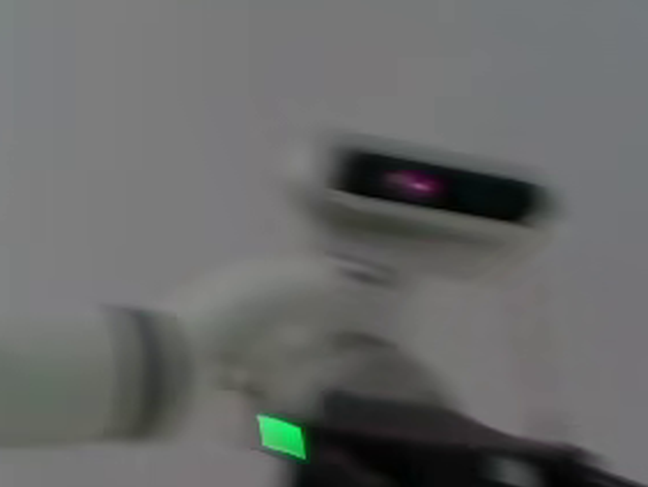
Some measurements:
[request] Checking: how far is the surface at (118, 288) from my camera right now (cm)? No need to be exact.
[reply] approx. 79 centimeters
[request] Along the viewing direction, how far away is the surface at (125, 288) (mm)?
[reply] approx. 788 millimeters
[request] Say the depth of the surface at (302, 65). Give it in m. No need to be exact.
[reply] approx. 0.79 meters
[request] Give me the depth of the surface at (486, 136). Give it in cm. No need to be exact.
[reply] approx. 79 centimeters
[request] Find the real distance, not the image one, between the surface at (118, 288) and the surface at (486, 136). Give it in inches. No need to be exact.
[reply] approx. 9 inches
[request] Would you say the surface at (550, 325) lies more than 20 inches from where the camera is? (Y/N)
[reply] Y
